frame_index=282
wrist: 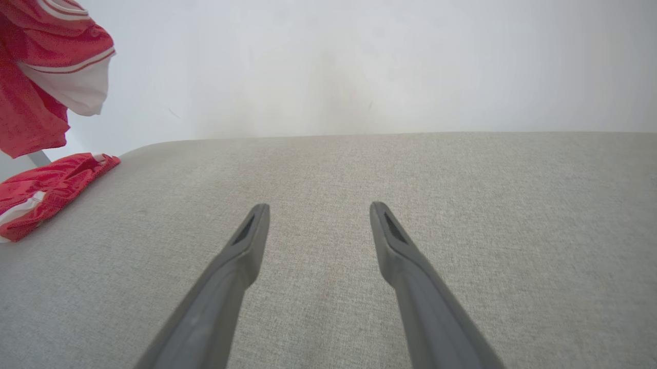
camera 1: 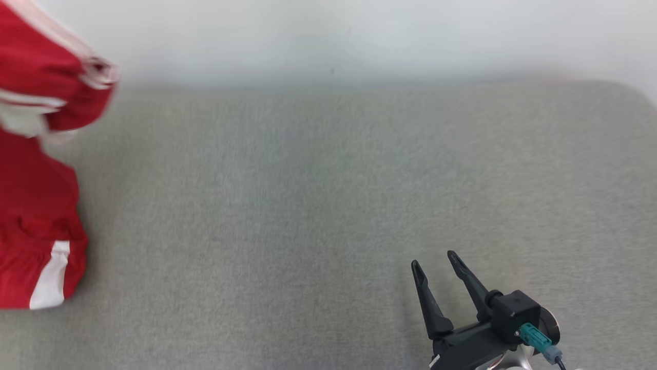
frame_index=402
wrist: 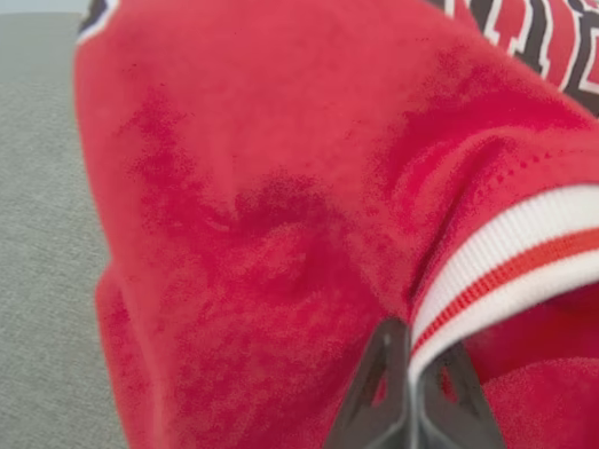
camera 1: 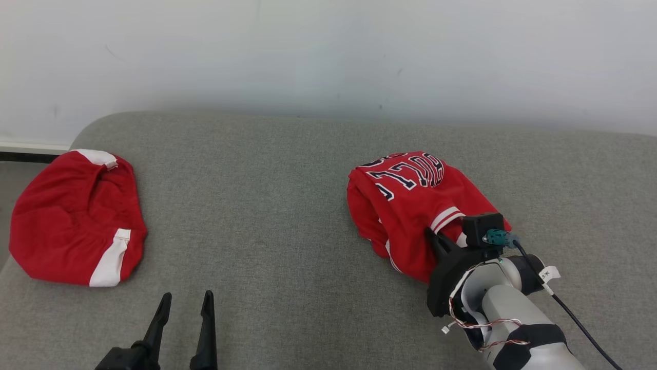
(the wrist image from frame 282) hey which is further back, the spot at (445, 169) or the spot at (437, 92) The spot at (437, 92).
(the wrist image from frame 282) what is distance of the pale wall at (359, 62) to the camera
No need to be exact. 526 mm.
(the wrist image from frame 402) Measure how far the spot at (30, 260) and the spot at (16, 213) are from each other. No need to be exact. 38 mm.
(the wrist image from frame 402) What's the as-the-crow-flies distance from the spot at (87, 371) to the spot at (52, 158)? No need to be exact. 144 mm.
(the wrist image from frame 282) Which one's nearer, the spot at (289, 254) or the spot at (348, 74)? The spot at (289, 254).
